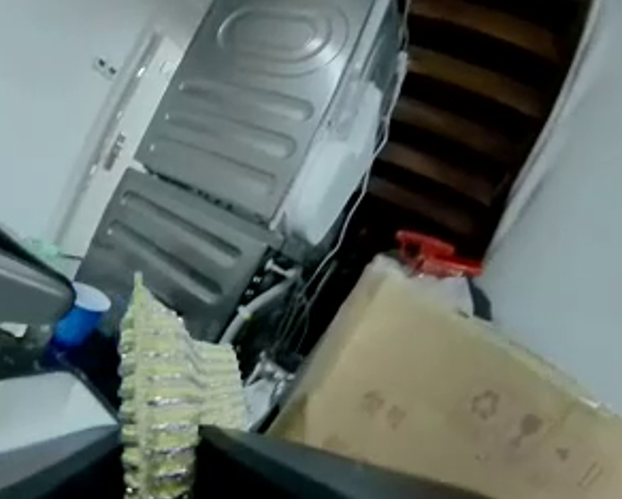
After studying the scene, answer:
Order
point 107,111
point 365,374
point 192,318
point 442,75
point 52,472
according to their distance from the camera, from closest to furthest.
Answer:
point 52,472 → point 365,374 → point 192,318 → point 442,75 → point 107,111

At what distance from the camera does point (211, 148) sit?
0.745 metres

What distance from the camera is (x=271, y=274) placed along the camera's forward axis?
29.07 inches

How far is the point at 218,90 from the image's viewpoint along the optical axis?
2.507 ft

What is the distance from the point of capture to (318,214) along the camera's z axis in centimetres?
77.5

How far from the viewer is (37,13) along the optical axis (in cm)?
120.1

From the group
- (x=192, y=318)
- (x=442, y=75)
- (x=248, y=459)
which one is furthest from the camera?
(x=442, y=75)

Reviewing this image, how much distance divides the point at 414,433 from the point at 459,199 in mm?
1883

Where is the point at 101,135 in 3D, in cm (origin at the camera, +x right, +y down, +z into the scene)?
(-149.9, -90.9, 199.8)

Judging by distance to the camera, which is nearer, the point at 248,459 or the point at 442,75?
the point at 248,459

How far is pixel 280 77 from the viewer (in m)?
0.737

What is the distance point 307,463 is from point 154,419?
43mm

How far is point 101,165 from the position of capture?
2.083 m

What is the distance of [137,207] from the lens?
76.7cm

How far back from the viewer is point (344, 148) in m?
0.788

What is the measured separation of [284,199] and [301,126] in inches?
6.59

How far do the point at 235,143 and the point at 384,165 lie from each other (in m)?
1.503

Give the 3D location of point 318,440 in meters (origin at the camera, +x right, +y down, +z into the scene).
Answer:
(0.022, 0.229, 0.373)

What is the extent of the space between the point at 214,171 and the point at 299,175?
0.202 m

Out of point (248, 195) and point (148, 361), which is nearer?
point (148, 361)

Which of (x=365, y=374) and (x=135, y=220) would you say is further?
(x=135, y=220)

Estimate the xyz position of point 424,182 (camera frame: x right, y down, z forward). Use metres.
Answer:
(0.689, -0.392, 2.035)

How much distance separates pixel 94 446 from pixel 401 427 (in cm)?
36.4
